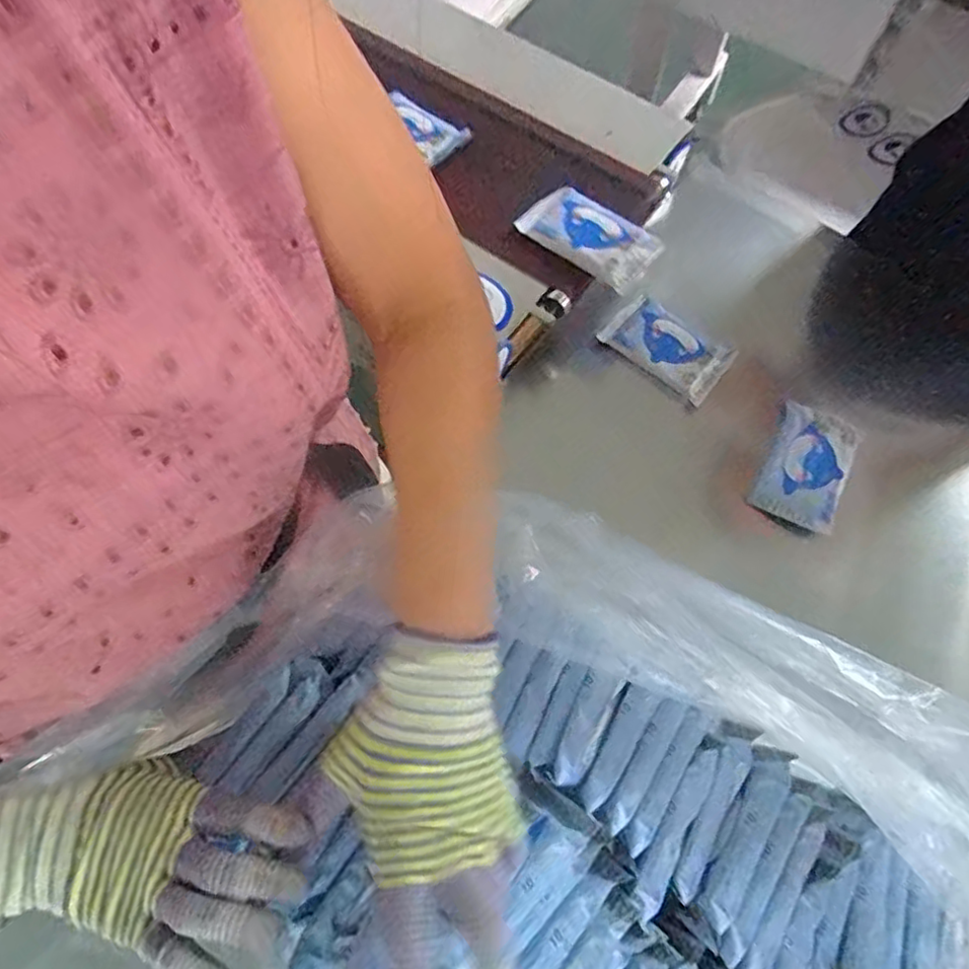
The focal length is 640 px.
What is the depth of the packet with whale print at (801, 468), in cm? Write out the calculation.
Endpoints: (828, 416), (784, 527)
True span ≈ 12.9 cm
Span in pixels = sqrt((828 - 784)^2 + (527 - 416)^2) = 119 px
Distance from the camera = focal length * true span / span in pixels = 640 * 12.9 / 119 = 69.4 cm
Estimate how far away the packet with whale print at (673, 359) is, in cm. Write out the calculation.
Endpoints: (617, 310), (717, 383)
True span ≈ 14.1 cm
Span in pixels = sqrt((717 - 617)^2 + (383 - 310)^2) = 124 px
Distance from the camera = focal length * true span / span in pixels = 640 * 14.1 / 124 = 72.8 cm
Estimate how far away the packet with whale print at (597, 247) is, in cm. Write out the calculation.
Endpoints: (535, 203), (647, 271)
True span ≈ 13.8 cm
Span in pixels = sqrt((647 - 535)^2 + (271 - 203)^2) = 131 px
Distance from the camera = focal length * true span / span in pixels = 640 * 13.8 / 131 = 67.4 cm
